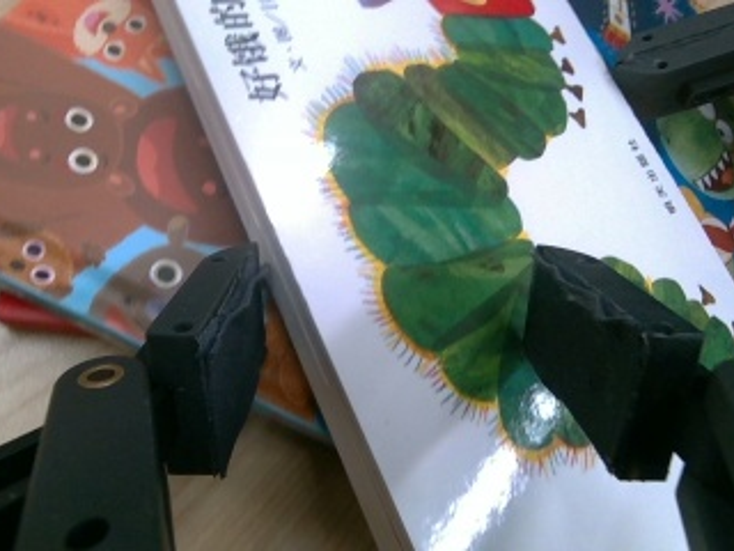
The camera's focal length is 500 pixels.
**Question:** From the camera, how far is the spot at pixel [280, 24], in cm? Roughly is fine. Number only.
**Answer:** 10

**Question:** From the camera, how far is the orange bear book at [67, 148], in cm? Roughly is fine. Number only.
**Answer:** 10

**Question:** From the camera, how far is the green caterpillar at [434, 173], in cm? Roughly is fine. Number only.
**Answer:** 10

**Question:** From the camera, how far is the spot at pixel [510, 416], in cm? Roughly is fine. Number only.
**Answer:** 9

